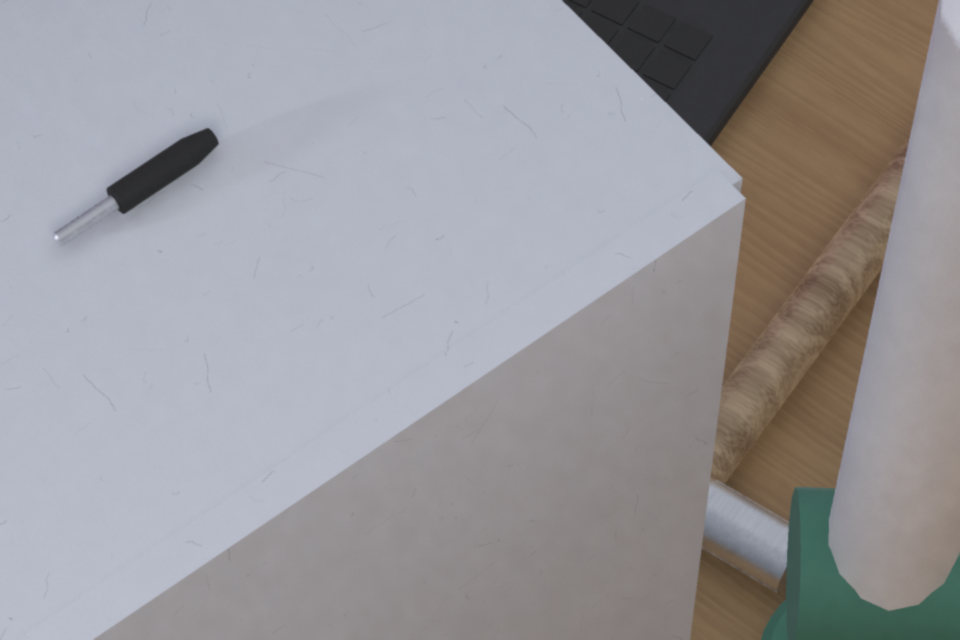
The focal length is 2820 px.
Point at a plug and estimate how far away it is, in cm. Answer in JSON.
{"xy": [143, 182], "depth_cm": 68.4}
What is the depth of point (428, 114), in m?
0.703
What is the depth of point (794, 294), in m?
1.188
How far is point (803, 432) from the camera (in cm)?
117.7
